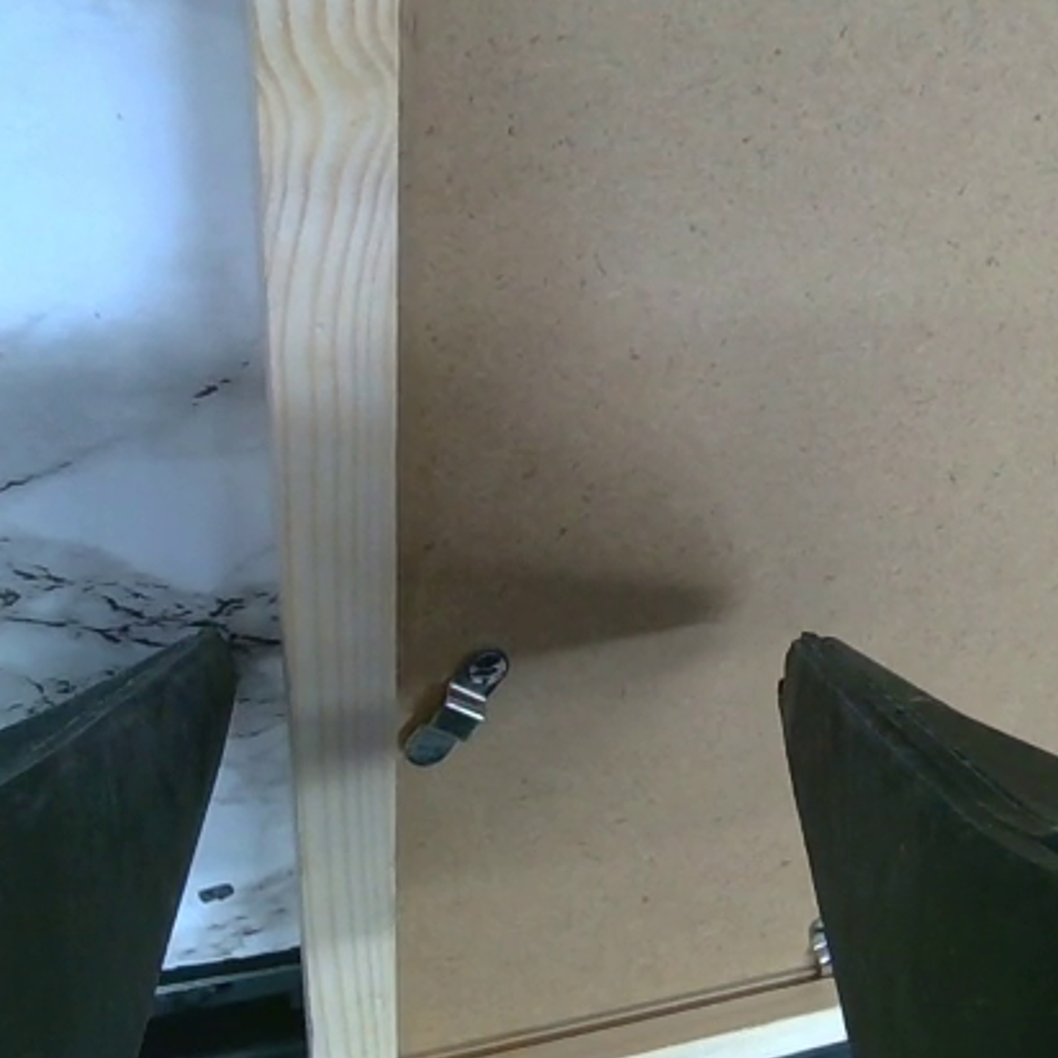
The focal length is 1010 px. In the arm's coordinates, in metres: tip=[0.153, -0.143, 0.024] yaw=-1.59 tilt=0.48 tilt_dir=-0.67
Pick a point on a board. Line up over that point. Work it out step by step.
Board: pixel (879, 296)
Spot straight below the gripper: (492, 623)
Offset right in the picture ≈ 0.063 m
Offset up in the picture ≈ 0.047 m
Picture right, in the arm's axes = (cos(yaw), sin(yaw)) = (cos(-1.59), sin(-1.59)) = (-0.019, -1.000)
Picture up, in the arm's axes = (-sin(yaw), cos(yaw)) = (1.000, -0.019)
Move = offset right × picture right + offset up × picture up = 0.063 × (-0.019, -1.000) + 0.047 × (1.000, -0.019) = (0.046, -0.064) m
Goal = tip + move = (0.153, -0.143) + (0.046, -0.064) = (0.199, -0.207) m
Length of the move = √(0.046² + (-0.064)²) = 0.079 m
Lined up before moving (within 0.02 m)? 0.079 ≥ 0.02, so no
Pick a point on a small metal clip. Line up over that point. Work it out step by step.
Small metal clip: pixel (455, 707)
Spot straight below the gripper: (492, 623)
Offset right in the picture ≈ -0.007 m
Offset up in the picture ≈ -0.013 m
Picture right, in the arm's axes = (cos(yaw), sin(yaw)) = (cos(-1.59), sin(-1.59)) = (-0.019, -1.000)
Picture up, in the arm's axes = (-sin(yaw), cos(yaw)) = (1.000, -0.019)
Move = offset right × picture right + offset up × picture up = -0.007 × (-0.019, -1.000) + (-0.013) × (1.000, -0.019) = (-0.013, 0.007) m
Goal = tip + move = (0.153, -0.143) + (-0.013, 0.007) = (0.140, -0.136) m
Length of the move = √((-0.013)² + 0.007²) = 0.015 m
Lined up before moving (within 0.02 m)? 0.015 < 0.02, so yes
